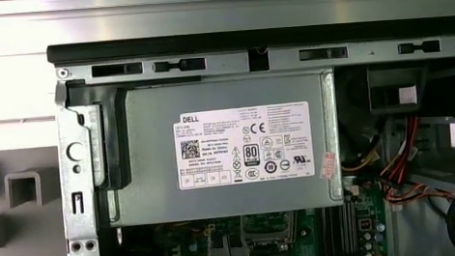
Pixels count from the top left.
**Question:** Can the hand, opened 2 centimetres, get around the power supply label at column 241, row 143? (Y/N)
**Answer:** N.

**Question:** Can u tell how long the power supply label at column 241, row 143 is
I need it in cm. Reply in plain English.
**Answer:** close to 7.8 centimetres

